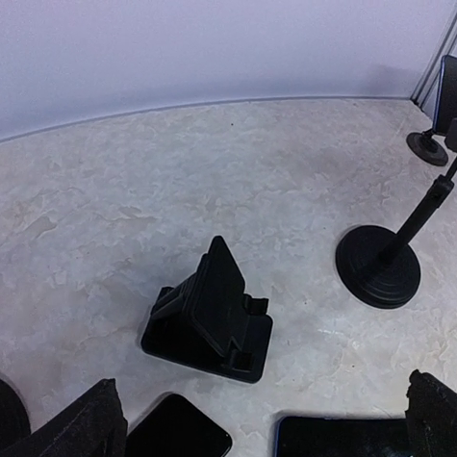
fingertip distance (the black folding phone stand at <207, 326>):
5 inches
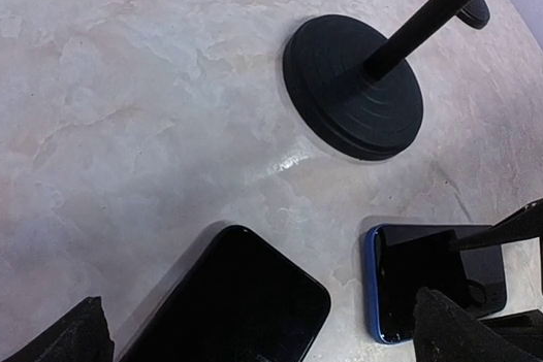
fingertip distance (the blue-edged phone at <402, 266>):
5 inches
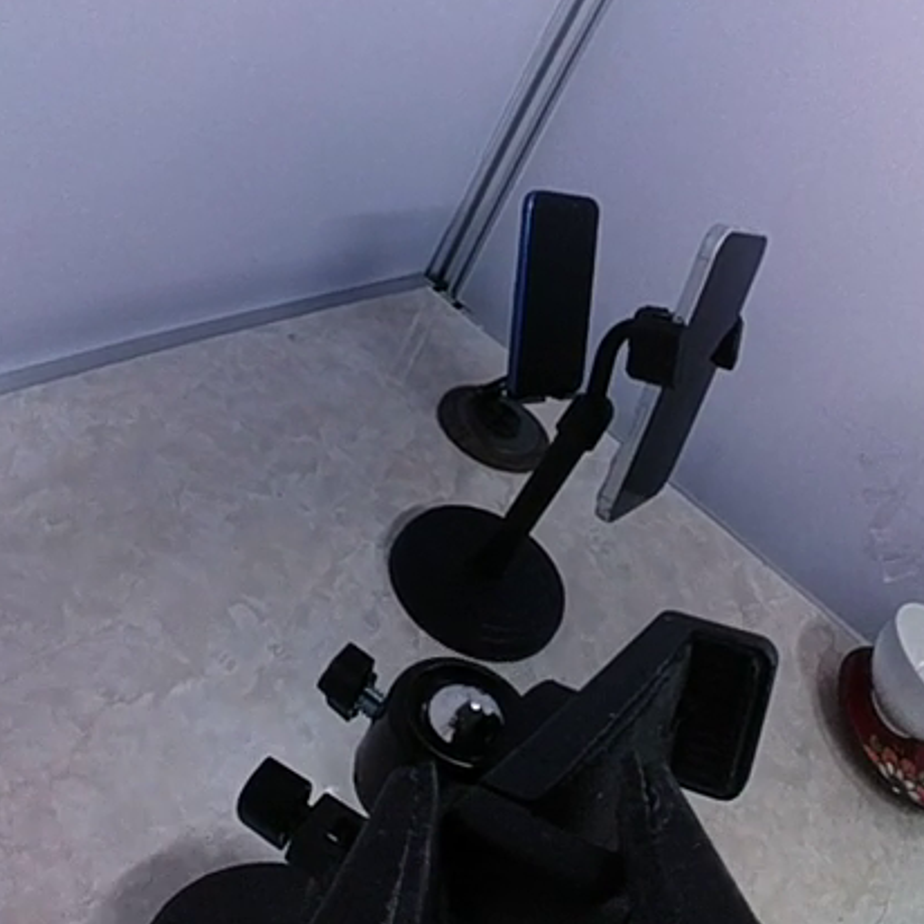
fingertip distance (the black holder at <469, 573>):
15 inches
